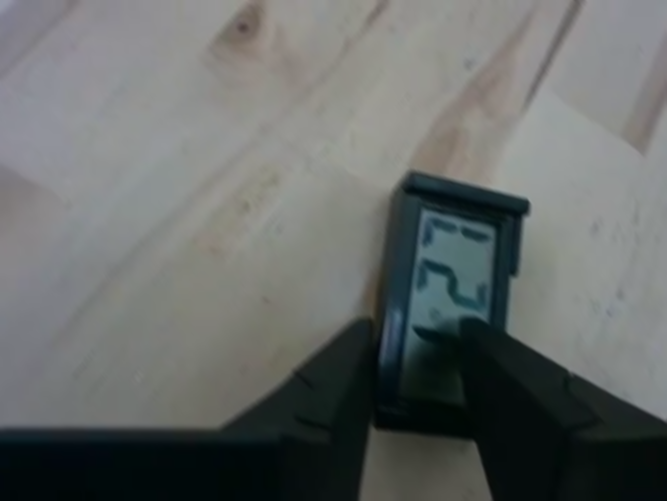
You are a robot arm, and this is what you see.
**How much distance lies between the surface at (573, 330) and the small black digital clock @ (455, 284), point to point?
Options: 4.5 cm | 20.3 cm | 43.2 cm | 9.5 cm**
4.5 cm

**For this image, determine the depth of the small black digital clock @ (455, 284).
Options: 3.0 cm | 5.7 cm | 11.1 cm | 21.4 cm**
11.1 cm

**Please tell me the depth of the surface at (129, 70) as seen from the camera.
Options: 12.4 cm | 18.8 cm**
12.4 cm

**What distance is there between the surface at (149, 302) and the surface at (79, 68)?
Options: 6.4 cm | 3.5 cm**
6.4 cm

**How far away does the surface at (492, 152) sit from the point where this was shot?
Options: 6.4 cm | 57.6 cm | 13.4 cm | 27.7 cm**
13.4 cm

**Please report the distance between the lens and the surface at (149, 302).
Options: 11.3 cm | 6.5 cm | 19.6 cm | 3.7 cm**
11.3 cm

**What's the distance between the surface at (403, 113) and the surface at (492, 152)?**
3.0 cm

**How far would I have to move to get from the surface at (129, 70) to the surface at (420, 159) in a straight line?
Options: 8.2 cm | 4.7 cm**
8.2 cm

